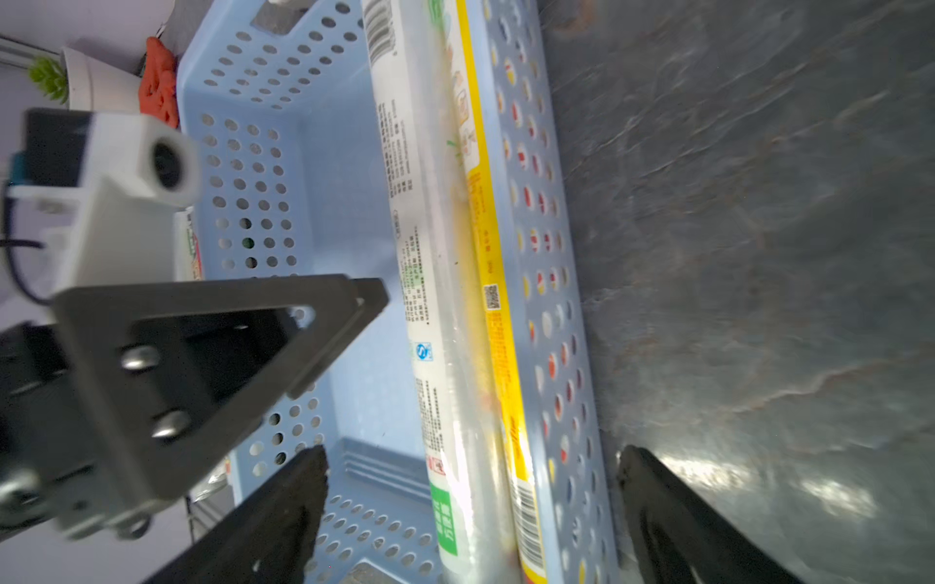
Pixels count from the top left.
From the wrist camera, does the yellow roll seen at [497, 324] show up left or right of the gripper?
right
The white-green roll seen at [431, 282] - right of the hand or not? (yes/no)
no
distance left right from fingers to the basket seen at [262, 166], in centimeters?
17.5 cm to the left
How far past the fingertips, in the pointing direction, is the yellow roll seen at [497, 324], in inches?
2.4 in
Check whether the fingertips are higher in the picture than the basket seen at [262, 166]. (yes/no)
no
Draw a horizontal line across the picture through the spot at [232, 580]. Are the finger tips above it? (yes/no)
yes
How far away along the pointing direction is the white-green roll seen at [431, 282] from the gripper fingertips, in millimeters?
80 mm
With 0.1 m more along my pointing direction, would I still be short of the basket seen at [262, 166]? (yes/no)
yes
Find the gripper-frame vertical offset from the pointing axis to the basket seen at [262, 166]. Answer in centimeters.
4.8 cm up
